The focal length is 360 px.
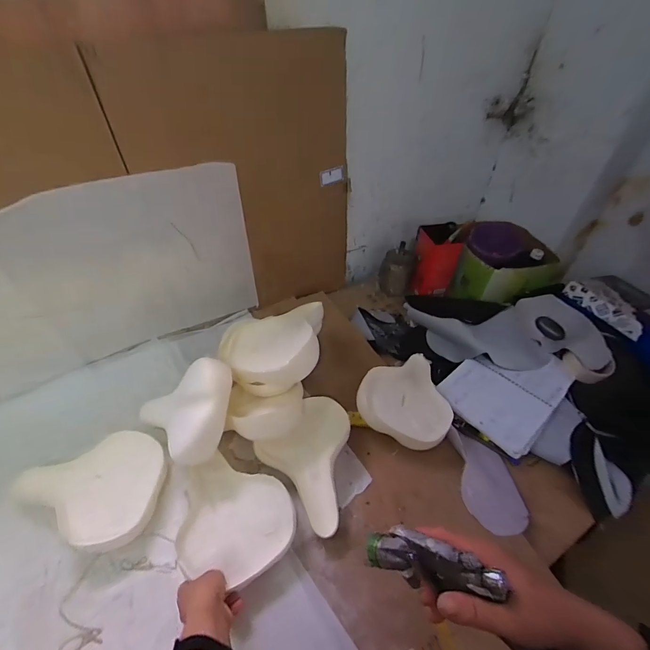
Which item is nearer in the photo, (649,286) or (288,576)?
(288,576)

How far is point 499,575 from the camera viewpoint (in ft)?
0.948

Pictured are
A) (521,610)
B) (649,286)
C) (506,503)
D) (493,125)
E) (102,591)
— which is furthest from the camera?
(493,125)

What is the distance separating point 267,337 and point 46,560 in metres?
0.534

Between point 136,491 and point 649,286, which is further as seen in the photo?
point 649,286

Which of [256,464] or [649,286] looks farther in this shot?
[649,286]

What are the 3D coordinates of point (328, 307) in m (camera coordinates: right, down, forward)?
(0.008, -0.047, 0.991)

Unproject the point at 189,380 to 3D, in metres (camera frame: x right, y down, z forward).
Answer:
(-0.254, 0.104, 0.674)

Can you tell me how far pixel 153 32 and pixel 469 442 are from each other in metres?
0.942

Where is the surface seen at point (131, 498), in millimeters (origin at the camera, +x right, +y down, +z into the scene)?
(-340, 304, 634)

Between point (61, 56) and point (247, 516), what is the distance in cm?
79.6

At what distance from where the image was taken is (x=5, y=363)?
2.561 ft

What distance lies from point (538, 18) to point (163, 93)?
0.988 m

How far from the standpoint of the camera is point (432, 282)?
1131 mm

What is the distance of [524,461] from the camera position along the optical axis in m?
0.746

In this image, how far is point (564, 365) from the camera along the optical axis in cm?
84.3

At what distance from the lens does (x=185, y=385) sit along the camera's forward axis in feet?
2.225

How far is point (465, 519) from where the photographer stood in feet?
2.092

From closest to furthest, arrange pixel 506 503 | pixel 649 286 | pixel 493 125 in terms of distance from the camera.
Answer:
pixel 506 503 → pixel 649 286 → pixel 493 125

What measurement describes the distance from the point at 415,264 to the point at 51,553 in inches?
42.27

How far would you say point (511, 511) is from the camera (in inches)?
25.43

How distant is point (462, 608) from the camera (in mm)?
286

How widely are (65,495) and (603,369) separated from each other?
42.47 inches
